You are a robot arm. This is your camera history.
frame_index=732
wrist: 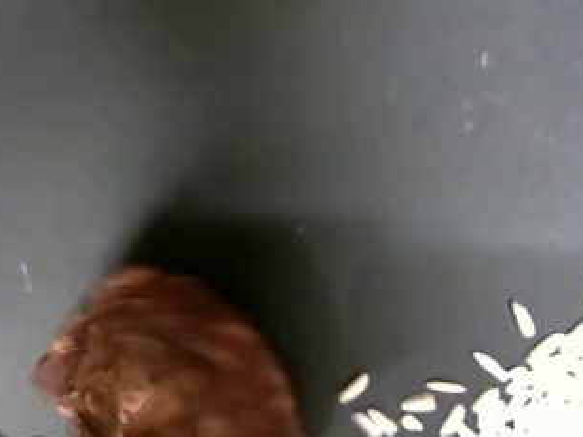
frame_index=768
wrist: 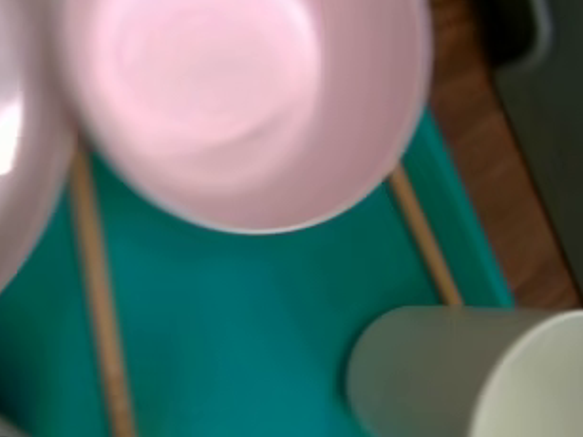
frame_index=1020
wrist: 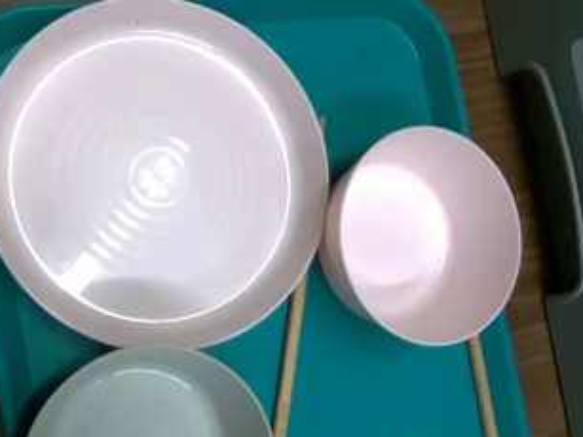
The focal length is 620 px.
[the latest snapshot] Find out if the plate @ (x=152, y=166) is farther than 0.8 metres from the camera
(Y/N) N
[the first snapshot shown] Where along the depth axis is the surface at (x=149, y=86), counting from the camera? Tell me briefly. Somewhere near 0.095 metres.
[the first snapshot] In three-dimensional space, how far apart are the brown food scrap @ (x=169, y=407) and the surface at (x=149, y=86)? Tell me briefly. It's about 0.049 metres.
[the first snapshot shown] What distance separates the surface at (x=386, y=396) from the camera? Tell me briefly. Estimated at 0.110 metres.
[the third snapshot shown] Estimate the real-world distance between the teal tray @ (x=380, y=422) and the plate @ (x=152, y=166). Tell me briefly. About 0.203 metres apart.
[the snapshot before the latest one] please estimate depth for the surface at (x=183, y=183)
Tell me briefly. I'd estimate 0.209 metres.
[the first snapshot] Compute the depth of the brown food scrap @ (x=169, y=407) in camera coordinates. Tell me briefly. It's about 0.086 metres away.
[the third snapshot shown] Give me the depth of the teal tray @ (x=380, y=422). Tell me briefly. It's about 0.375 metres away.
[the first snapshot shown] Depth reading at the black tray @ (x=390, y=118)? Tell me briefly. Estimated at 0.097 metres.
